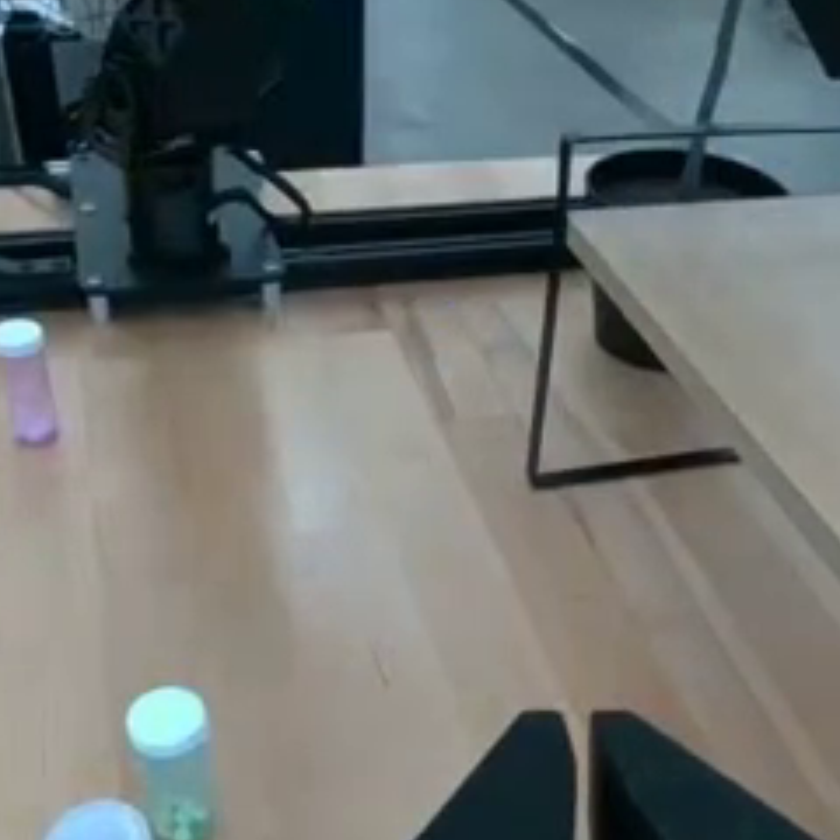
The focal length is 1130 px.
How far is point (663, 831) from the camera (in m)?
0.082
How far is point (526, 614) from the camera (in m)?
0.527
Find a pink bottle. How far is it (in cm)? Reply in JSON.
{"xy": [15, 337], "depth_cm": 56.6}
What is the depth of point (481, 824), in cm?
8.2
